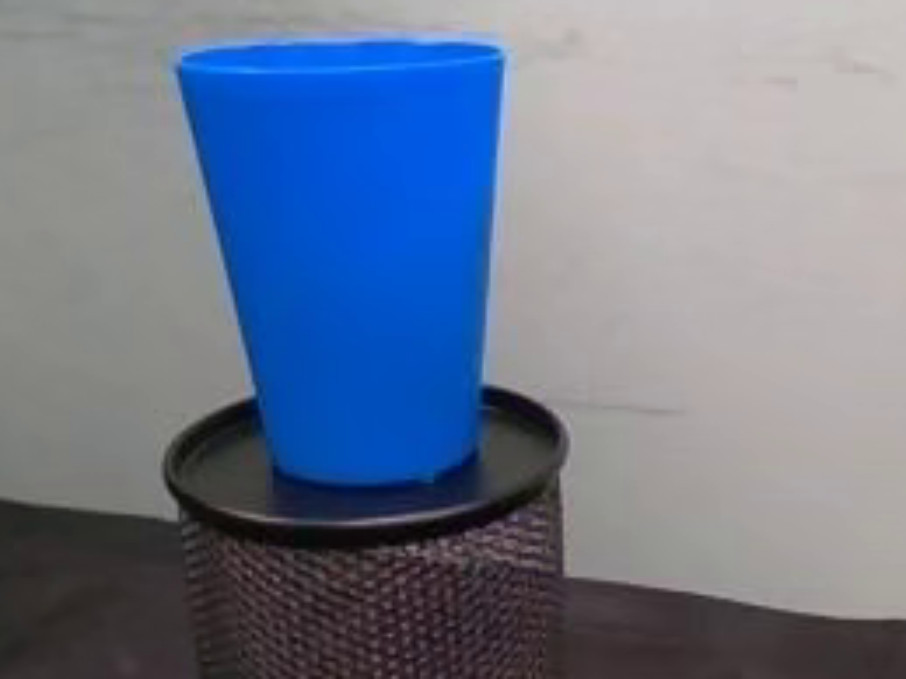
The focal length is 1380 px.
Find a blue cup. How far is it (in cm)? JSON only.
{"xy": [344, 155], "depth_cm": 24.0}
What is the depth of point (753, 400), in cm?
73.0
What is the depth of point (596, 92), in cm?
68.7
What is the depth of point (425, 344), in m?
0.263
